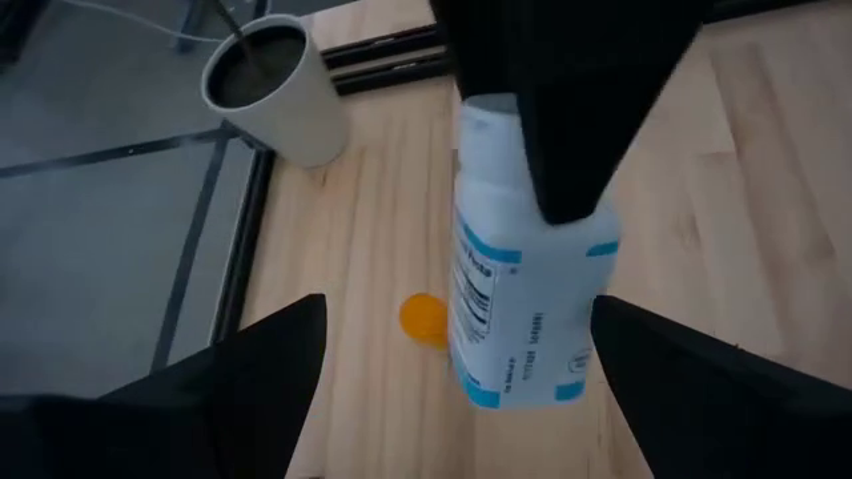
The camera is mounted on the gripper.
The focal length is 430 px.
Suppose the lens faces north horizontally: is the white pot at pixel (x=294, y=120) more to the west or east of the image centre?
west
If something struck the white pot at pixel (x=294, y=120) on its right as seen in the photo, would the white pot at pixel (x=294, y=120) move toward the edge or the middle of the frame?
the edge
